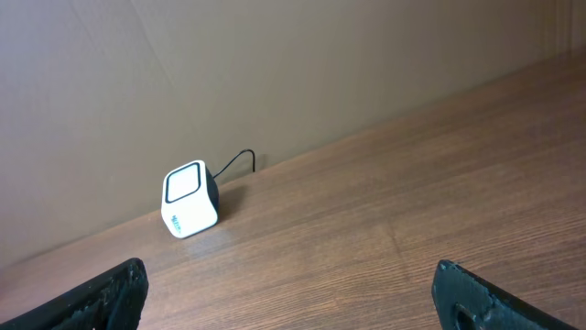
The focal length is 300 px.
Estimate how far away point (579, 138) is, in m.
0.353
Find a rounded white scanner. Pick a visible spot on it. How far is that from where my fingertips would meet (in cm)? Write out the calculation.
Where the fingertips would meet: pixel (289, 273), depth ≈ 9.5 cm
Rounded white scanner: pixel (189, 187), depth ≈ 52.9 cm
Forward = object depth - fingertip depth = 52.9 - 9.5 = 43.4 cm
Right of the fingertips ≈ -17.8 cm
Down from the fingertips ≈ 0.7 cm
Total distance = sqrt(forward^2 + right^2 + down^2) = sqrt(43.4^2 + (-17.8)^2 + 0.7^2) = 46.9 cm
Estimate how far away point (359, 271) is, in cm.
31.5
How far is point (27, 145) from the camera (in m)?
0.635
